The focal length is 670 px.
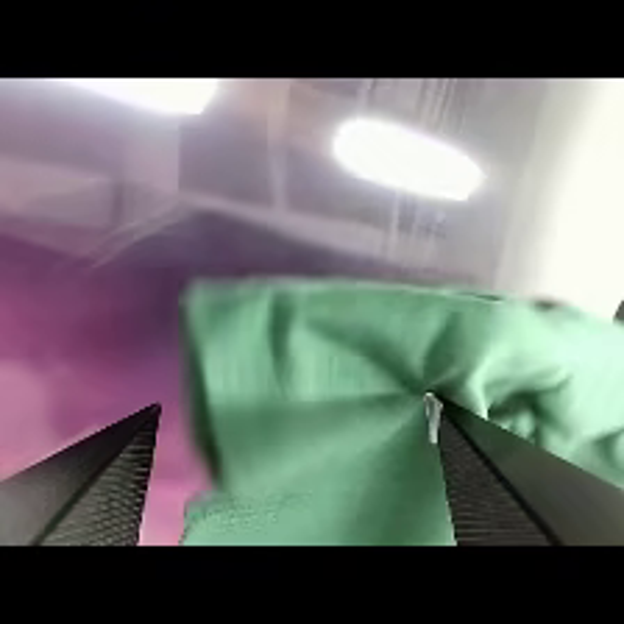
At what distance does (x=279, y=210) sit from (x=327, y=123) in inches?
1.36

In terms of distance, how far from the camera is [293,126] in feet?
0.769

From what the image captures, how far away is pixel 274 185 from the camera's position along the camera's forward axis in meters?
0.239

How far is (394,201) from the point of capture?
251mm

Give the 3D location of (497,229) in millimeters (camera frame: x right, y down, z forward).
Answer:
(85, -38, 274)

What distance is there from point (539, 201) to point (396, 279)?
0.076 metres

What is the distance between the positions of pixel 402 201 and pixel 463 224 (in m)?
0.030

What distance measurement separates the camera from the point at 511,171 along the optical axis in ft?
0.878

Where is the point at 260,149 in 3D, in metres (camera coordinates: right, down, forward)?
(-0.011, -0.061, 0.234)

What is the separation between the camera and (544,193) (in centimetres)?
28.4

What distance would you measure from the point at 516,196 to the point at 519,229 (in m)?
0.015

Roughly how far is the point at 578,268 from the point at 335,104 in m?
0.156

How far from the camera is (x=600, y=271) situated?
33.1cm

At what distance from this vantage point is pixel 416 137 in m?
0.246

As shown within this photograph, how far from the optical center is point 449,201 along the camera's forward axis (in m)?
0.259

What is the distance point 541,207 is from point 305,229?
111mm

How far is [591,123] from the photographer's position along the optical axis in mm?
287

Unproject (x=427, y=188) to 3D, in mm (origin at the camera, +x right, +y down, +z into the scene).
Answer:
(52, -51, 254)
